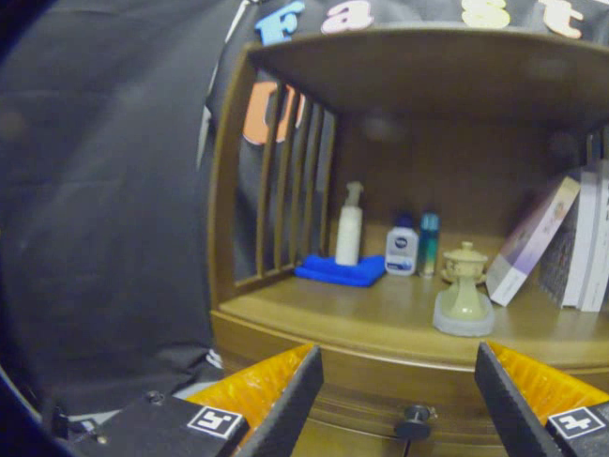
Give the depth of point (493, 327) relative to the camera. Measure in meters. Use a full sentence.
The estimated depth of point (493, 327) from the camera is 0.288 m.
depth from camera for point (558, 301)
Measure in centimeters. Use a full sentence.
Point (558, 301) appears at a camera distance of 32.5 cm.
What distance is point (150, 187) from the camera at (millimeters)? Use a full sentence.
The distance between the lens and point (150, 187) is 1042 mm.
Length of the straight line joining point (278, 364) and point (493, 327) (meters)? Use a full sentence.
The 3D distance between point (278, 364) and point (493, 327) comes to 0.289 m.
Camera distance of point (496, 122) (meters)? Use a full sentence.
The range from the camera to point (496, 122) is 0.467 m.
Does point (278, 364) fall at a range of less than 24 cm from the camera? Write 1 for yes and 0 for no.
1
